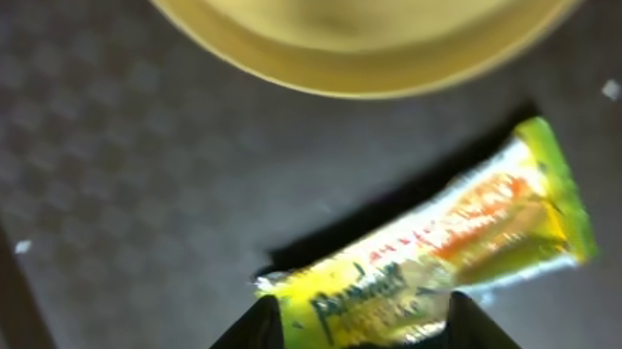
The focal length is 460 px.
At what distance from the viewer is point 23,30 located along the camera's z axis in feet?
0.634

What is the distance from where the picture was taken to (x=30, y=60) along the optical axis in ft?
0.641

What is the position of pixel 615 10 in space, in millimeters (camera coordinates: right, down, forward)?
(116, -63, 161)

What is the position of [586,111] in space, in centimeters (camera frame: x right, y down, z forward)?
(10.9, -2.5, 17.0)

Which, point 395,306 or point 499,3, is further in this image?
point 395,306

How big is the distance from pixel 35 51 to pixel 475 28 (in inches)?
6.89

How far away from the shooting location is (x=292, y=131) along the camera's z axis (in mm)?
187

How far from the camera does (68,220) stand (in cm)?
20.7

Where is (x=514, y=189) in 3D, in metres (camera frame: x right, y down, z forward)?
(0.079, 0.006, 0.169)

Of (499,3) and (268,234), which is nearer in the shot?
(499,3)

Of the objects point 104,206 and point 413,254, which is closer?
point 413,254

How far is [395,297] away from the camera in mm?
190

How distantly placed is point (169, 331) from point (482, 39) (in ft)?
0.596

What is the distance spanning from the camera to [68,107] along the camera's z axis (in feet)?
0.647

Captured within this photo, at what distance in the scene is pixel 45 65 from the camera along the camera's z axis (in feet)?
0.639

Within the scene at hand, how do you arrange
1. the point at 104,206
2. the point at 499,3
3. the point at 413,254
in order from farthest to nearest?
1. the point at 104,206
2. the point at 413,254
3. the point at 499,3

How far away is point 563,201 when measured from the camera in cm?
16.7

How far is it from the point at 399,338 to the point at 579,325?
0.079 m

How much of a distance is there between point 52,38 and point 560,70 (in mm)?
203

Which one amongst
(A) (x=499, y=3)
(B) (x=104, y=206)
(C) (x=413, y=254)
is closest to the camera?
(A) (x=499, y=3)

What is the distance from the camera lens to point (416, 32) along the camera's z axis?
17.0 cm

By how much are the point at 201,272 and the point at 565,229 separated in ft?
0.499

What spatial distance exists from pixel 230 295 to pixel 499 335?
0.151 m
